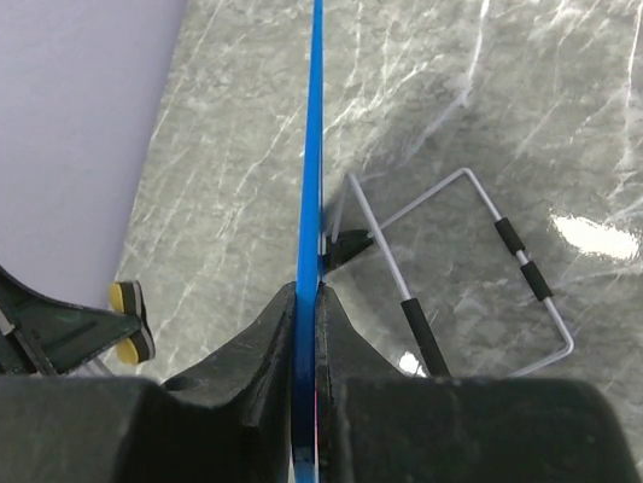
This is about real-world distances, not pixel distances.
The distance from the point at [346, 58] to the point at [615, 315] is 32.0 centimeters.
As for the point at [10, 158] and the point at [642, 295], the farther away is the point at [10, 158].
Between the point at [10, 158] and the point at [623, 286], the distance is 66.8 centimeters.
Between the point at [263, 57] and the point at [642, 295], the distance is 44.0 centimeters.
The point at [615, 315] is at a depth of 28.9 centimeters.
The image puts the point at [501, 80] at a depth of 35.5 centimeters.
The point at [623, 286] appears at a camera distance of 28.8 centimeters.
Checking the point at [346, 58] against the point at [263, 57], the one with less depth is the point at [346, 58].
